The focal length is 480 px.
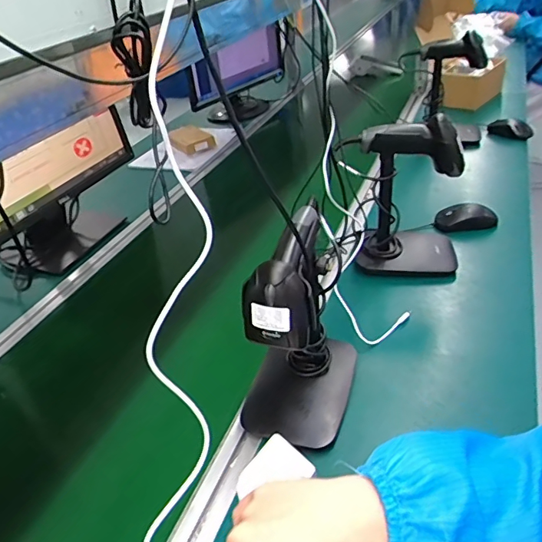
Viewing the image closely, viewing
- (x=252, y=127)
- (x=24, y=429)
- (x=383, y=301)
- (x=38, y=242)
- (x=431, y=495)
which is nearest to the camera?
(x=431, y=495)

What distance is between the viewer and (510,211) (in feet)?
3.25

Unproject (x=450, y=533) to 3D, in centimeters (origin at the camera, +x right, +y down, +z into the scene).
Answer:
(11.3, 16.6, 30.5)

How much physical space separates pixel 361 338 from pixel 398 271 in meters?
0.17

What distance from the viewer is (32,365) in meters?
0.93

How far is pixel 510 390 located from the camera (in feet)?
2.06

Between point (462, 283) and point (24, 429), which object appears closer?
point (462, 283)

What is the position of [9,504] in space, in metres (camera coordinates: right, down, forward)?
(-0.468, 0.418, 0.861)

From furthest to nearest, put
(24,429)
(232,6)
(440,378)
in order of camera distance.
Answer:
1. (232,6)
2. (24,429)
3. (440,378)

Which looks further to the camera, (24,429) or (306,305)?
(24,429)

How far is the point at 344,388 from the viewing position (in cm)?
60.7

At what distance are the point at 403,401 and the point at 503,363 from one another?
16.7 cm

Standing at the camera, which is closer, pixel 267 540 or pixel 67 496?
pixel 267 540

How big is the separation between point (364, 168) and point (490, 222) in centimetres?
29.9

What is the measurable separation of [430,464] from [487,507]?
0.212ft

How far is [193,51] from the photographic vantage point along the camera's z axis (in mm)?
1442

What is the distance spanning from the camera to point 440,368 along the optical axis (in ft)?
2.10

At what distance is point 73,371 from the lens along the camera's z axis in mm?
943

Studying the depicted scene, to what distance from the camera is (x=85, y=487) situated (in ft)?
3.05

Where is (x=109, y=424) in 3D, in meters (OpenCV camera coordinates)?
(-0.320, 0.305, 0.953)

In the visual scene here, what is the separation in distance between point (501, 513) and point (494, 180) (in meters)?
0.87

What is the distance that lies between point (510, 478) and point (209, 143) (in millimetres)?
1194

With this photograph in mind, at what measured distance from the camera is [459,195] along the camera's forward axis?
1060 millimetres
